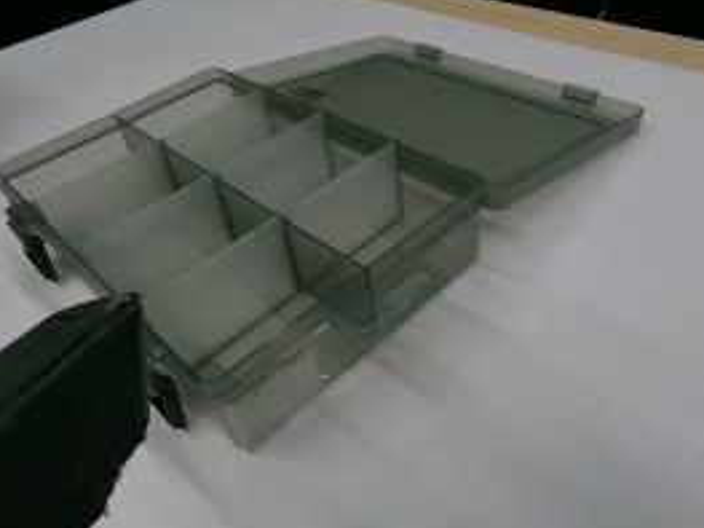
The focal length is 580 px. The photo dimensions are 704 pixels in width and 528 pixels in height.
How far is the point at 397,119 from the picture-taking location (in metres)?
0.335

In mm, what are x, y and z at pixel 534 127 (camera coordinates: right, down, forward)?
(100, -75, 315)

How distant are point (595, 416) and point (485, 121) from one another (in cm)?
19.1

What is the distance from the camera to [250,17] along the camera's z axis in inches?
20.65

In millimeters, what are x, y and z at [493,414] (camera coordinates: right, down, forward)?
(48, 51, 195)

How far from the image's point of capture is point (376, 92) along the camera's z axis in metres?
0.360

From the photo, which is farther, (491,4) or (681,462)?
(491,4)

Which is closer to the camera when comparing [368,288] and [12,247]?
[368,288]

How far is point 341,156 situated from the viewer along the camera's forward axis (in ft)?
0.952

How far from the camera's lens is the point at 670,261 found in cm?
23.5

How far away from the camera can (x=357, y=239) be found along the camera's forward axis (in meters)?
0.260

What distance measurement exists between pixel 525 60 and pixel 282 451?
31.0cm

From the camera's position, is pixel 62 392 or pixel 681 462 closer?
pixel 62 392

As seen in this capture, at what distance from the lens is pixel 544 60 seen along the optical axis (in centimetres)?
38.4

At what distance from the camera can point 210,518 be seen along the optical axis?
18.2cm

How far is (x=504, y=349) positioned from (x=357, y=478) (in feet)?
0.236

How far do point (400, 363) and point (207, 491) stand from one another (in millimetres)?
79

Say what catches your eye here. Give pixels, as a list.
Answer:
- box [247,215]
